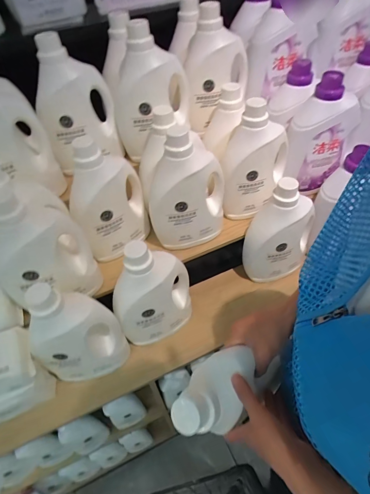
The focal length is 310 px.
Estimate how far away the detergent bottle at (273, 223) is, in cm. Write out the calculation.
Edge pixels: (290, 177), (264, 282)
True span: about 28.4 cm
Span in the image = sqrt((290 - 264)^2 + (282 - 177)^2) = 108 px
Distance = focal length * true span / span in the image = 310 * 28.4 / 108 = 81.5 cm
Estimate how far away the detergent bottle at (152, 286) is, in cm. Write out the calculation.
Edge pixels: (140, 240), (140, 345)
True span: about 24.1 cm
Span in the image = 345 - 240 = 105 px
Distance = focal length * true span / span in the image = 310 * 24.1 / 105 = 71.2 cm
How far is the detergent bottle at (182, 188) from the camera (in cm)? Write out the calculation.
Edge pixels: (186, 127), (186, 248)
True span: about 29.1 cm
Span in the image = 248 - 127 = 121 px
Distance = focal length * true span / span in the image = 310 * 29.1 / 121 = 74.6 cm
